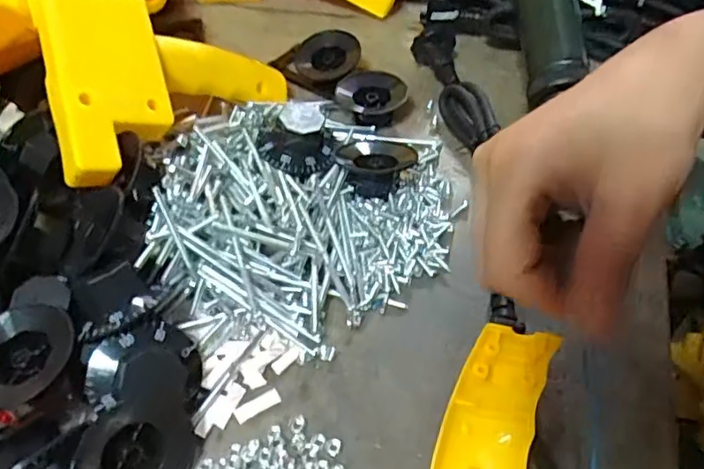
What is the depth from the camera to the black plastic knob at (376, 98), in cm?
41.5
